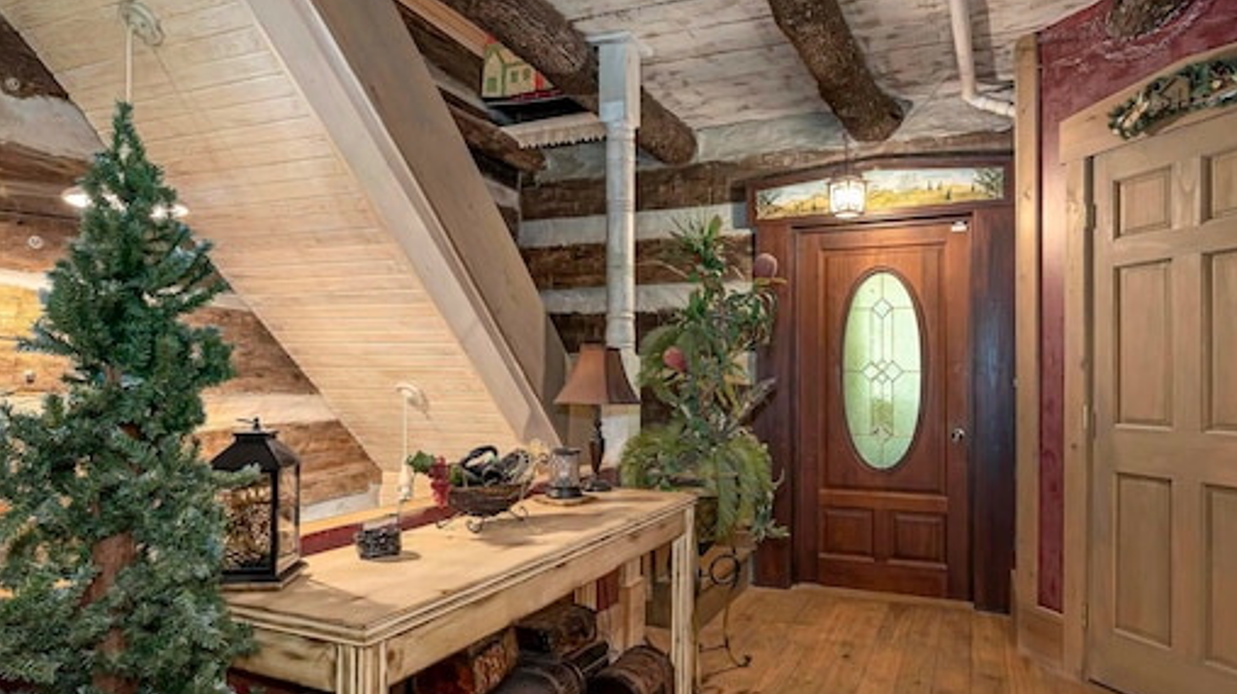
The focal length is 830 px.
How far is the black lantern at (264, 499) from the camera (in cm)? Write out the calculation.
Edge pixels: (255, 418), (257, 585)
True size ≈ 32.6 cm
Size in pixels = √((257 − 255)² + (585 − 418)²) = 167 px
Depth = focal length × true size / size in pixels = 830 × 32.6 / 167 = 162.0 cm
